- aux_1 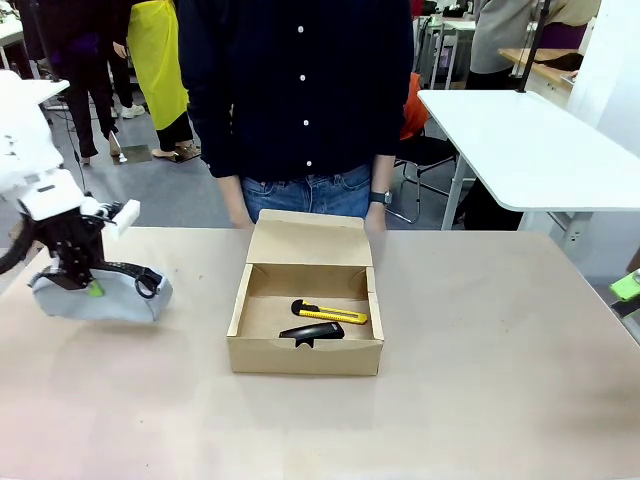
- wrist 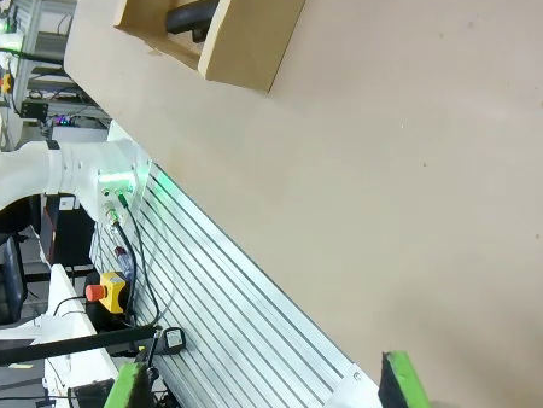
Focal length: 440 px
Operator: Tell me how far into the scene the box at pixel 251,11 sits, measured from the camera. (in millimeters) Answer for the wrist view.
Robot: 375 millimetres.
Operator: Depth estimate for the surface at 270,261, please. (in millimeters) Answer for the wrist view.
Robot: 449 millimetres.
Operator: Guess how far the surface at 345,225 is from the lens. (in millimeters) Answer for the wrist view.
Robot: 380 millimetres.
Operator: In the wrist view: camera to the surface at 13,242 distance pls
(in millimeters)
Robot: 2548 millimetres.
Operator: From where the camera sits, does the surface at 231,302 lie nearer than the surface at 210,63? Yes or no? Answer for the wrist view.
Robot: No.
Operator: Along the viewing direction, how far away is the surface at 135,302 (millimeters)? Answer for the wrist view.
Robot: 939 millimetres.
